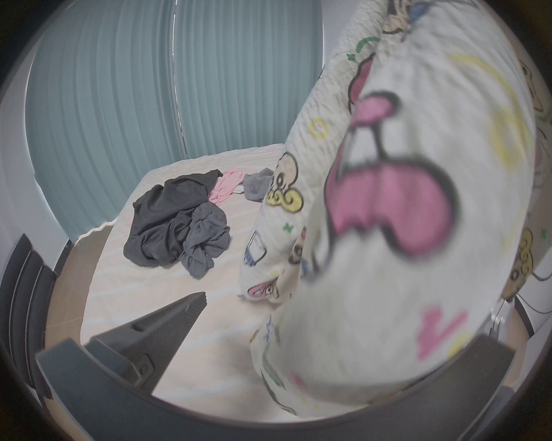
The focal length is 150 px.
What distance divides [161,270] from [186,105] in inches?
55.05

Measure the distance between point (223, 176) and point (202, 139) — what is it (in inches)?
40.15

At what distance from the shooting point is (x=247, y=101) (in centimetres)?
122.7

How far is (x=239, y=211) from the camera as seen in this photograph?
0.469m

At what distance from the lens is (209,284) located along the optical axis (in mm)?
266

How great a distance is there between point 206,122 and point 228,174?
40.83 inches

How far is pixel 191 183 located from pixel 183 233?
0.191 meters

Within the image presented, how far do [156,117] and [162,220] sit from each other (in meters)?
1.268

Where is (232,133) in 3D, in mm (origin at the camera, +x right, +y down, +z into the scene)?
(-431, -880, 1340)

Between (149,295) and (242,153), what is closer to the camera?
(149,295)

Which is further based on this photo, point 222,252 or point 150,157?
point 150,157

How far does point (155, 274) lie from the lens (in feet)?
0.898

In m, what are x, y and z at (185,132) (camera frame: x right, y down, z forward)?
(-0.803, -0.798, 1.097)

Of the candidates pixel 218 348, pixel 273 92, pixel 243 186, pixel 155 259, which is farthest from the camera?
pixel 273 92

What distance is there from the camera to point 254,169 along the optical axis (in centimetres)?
75.3

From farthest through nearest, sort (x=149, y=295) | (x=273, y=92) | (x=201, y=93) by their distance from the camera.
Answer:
(x=273, y=92) → (x=201, y=93) → (x=149, y=295)

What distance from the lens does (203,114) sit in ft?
3.582

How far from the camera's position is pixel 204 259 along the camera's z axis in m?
0.286

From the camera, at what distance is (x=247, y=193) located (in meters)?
0.528

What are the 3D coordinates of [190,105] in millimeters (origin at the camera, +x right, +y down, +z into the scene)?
(-737, -1005, 986)

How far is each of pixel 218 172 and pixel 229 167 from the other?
25.9 centimetres

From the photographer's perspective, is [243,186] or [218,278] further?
[243,186]

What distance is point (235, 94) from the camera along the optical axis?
1130 mm
